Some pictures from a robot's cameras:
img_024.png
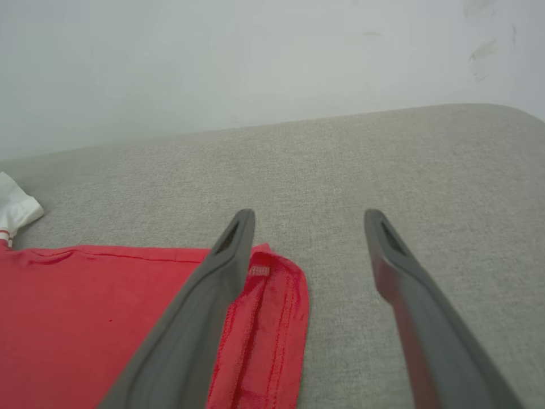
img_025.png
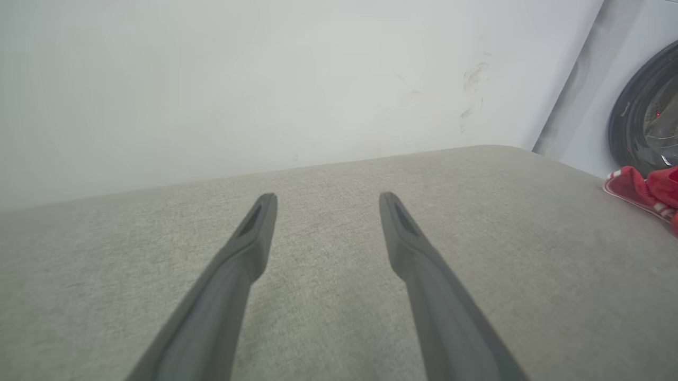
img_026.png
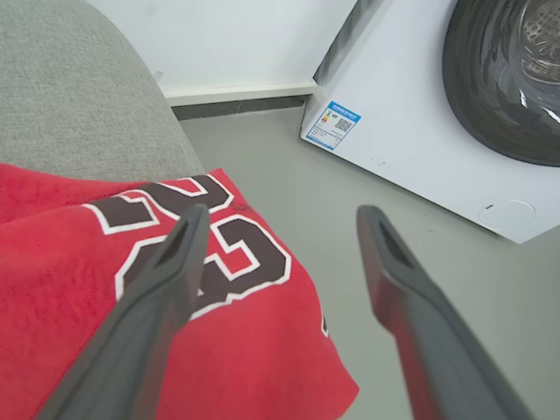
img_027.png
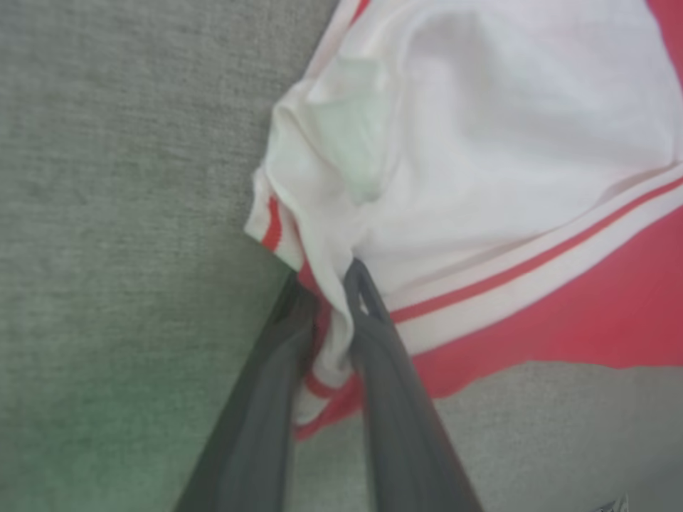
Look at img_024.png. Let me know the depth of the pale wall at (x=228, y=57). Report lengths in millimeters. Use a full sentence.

The distance between the lens and the pale wall at (x=228, y=57) is 499mm.

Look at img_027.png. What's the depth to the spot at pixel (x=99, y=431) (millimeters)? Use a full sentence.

The camera sees the spot at pixel (x=99, y=431) at a depth of 82mm.

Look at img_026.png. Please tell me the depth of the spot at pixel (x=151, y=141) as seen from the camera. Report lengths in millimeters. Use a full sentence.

The camera sees the spot at pixel (x=151, y=141) at a depth of 220mm.

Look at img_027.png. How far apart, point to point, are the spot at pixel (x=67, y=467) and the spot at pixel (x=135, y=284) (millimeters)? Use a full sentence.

A string stretched from the spot at pixel (x=67, y=467) to the spot at pixel (x=135, y=284) would measure 48mm.

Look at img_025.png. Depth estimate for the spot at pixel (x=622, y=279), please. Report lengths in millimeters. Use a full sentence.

The spot at pixel (x=622, y=279) appears at a camera distance of 195mm.

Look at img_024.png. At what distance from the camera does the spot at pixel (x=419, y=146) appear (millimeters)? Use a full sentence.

The distance from the camera to the spot at pixel (x=419, y=146) is 290mm.

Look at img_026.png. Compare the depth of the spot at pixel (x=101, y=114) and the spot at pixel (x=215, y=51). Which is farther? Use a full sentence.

When the spot at pixel (x=101, y=114) and the spot at pixel (x=215, y=51) are compared by camera distance, the farther is the spot at pixel (x=215, y=51).

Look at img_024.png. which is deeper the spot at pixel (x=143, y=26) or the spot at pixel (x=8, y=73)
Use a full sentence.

Measured from the camera, the farther of the spot at pixel (x=143, y=26) and the spot at pixel (x=8, y=73) is the spot at pixel (x=8, y=73).

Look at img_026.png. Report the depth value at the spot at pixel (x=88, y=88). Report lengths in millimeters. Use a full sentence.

Relative to the camera, the spot at pixel (x=88, y=88) sits at a depth of 220mm.

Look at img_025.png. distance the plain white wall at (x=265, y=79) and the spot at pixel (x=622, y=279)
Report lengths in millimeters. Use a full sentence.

The estimated distance from the spot at pixel (x=622, y=279) to the plain white wall at (x=265, y=79) is 469mm.

